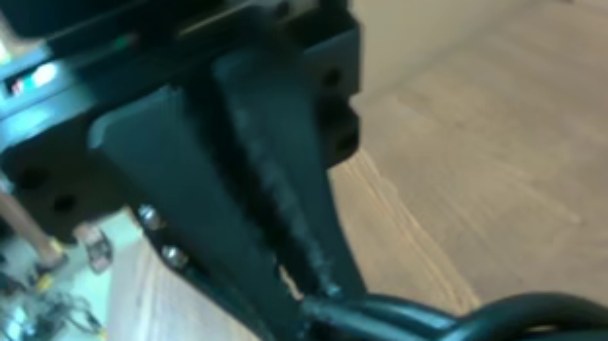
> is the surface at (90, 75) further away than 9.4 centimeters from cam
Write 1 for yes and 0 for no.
1
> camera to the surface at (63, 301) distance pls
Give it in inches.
about 107.0 inches
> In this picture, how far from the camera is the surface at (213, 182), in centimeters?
about 13.3 centimeters
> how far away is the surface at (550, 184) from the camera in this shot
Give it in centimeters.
about 65.9 centimeters
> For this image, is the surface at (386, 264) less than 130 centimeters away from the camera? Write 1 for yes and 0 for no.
1
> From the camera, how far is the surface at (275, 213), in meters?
about 0.135 meters
